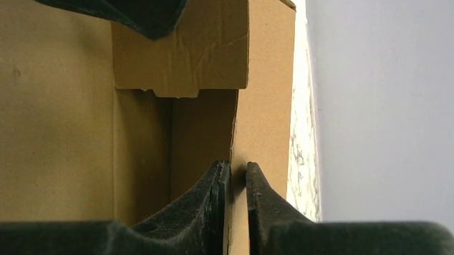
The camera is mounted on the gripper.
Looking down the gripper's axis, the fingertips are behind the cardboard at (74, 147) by 12 millimetres.
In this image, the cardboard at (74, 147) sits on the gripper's left.
